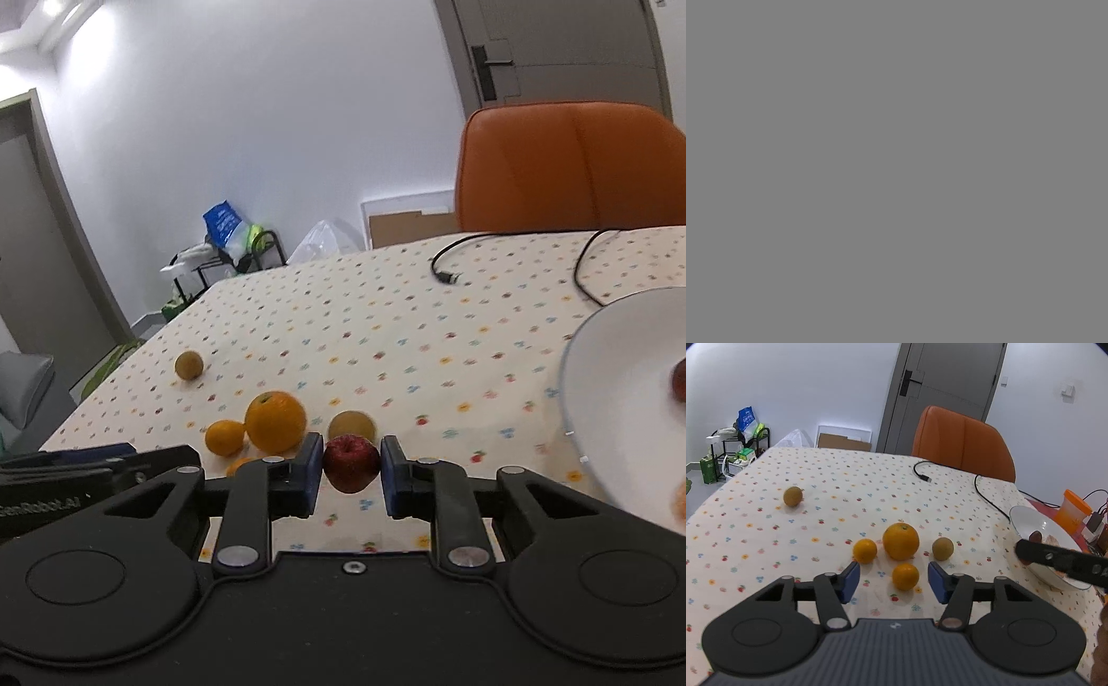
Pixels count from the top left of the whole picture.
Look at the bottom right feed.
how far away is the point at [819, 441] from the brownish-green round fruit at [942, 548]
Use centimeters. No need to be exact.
Between the brownish-green round fruit at [942, 548] and the point at [819, 441], the distance is 157 centimeters.

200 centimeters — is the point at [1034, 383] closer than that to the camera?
yep

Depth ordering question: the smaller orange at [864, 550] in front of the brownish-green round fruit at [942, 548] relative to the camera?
yep

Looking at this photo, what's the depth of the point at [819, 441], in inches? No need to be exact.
Along the camera's viewing axis, the point at [819, 441] is 57 inches out.

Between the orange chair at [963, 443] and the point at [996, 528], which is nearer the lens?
Between the point at [996, 528] and the orange chair at [963, 443], the one that comes first in depth is the point at [996, 528].

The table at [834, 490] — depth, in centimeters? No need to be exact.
Measured from the camera, the table at [834, 490] is 29 centimeters away.

